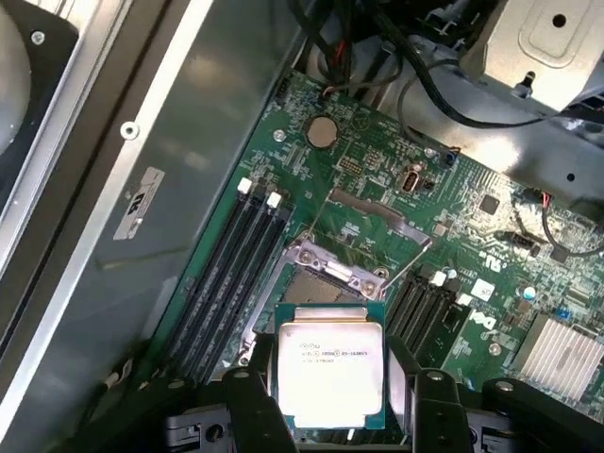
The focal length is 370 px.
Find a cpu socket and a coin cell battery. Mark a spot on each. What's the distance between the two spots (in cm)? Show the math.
Cpu socket: at (315, 292), depth ≈ 24.5 cm
Coin cell battery: at (321, 130), depth ≈ 24.3 cm
Gap across the image ≈ 10.6 cm
Depth gap = 24.5 − 24.3 = 0.2 cm
Straight-line distance = √(gap across the image² + depth gap²) = √(10.6² + 0.2²) = 10.6 cm
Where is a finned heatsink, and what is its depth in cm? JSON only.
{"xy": [560, 351], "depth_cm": 24.1}
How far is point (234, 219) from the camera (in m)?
0.246
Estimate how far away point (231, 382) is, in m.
0.099
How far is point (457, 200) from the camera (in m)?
0.248
